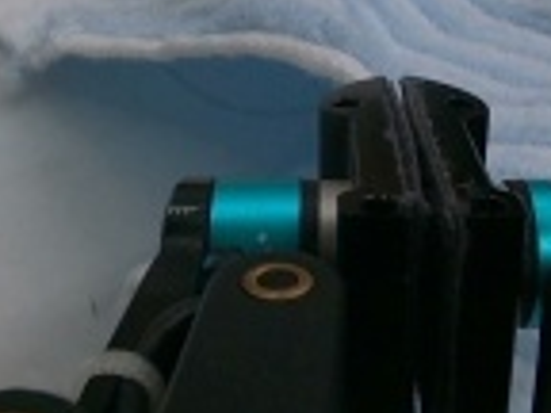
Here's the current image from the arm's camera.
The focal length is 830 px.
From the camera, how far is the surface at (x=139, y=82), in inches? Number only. 7.4
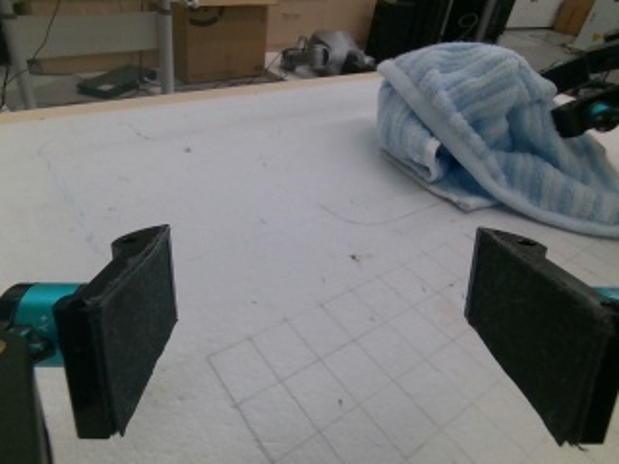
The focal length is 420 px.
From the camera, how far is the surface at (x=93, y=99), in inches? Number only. 75.7
